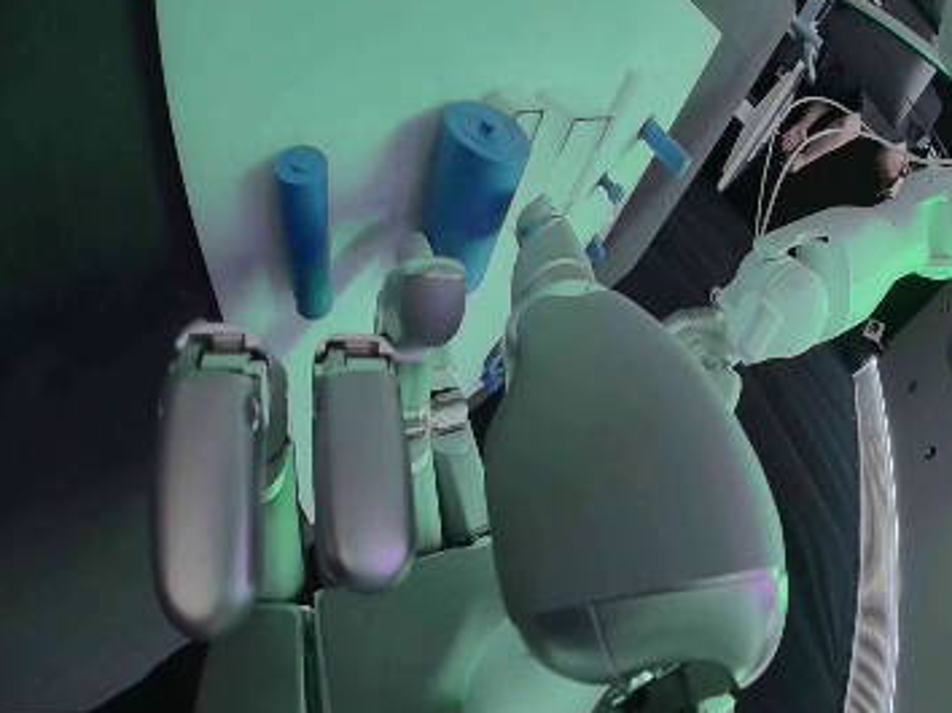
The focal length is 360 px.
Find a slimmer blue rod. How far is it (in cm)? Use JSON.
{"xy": [302, 221], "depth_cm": 9.0}
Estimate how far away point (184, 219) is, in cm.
7.7
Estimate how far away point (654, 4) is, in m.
0.164
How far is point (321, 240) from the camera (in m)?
0.099
